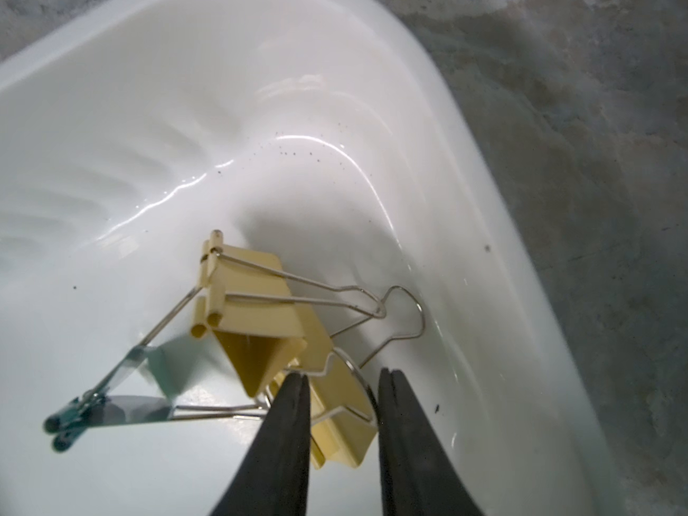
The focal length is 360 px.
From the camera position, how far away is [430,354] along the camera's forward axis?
0.128 m

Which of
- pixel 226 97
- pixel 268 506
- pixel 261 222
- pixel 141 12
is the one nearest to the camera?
pixel 268 506

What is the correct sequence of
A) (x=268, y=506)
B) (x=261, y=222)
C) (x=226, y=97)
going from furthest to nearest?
(x=261, y=222) → (x=226, y=97) → (x=268, y=506)

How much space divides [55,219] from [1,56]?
0.080 meters

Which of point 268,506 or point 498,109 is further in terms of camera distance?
point 498,109

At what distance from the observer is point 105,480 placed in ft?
0.450

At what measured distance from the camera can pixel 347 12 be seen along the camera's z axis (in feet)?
0.247

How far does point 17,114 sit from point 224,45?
56mm

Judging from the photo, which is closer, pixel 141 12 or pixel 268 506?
pixel 268 506

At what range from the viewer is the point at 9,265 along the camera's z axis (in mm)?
140

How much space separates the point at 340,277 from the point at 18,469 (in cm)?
14.5

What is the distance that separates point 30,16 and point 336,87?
148mm

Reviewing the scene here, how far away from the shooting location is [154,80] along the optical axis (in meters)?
0.096

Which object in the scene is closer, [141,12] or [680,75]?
[141,12]

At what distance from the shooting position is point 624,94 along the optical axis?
126 millimetres

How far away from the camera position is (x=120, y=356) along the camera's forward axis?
137 millimetres

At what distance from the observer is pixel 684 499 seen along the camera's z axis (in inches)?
4.78

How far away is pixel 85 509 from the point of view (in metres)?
0.137

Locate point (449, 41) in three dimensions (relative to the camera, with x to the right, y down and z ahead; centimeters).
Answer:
(3.9, -7.5, 13.0)

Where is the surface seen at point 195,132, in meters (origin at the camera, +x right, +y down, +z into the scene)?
(-0.051, -0.041, 0.121)

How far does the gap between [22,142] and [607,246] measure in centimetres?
18.6

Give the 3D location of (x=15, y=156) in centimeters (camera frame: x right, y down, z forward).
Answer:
(-9.5, -2.7, 10.0)

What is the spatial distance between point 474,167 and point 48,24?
0.187 meters
